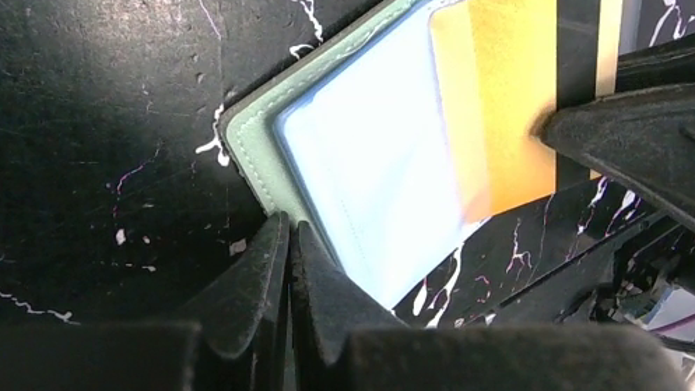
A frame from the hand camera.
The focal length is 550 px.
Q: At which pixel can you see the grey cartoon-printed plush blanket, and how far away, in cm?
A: No grey cartoon-printed plush blanket in view.
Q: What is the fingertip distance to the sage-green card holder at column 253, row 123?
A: 3.6 centimeters.
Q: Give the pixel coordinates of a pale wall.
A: No pale wall in this image.
